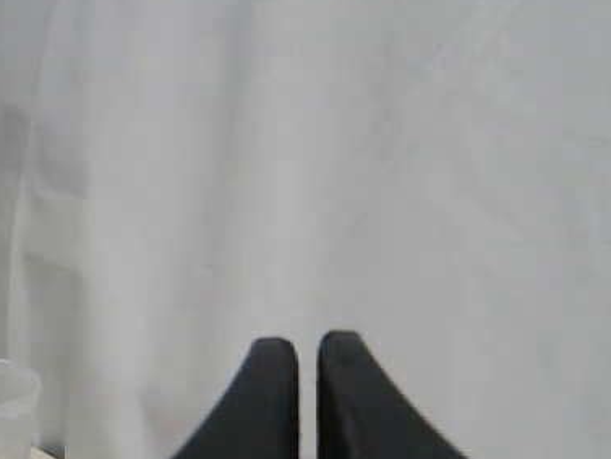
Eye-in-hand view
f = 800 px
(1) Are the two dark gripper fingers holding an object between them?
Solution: No, the gap between the gripper fingers is empty.
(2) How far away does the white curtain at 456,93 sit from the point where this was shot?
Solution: 26.3 in
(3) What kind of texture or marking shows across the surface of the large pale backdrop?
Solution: Soft folds and creases
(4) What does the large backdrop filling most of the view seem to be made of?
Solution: It seems to be made of fabric.
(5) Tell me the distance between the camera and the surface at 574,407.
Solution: 25.4 in
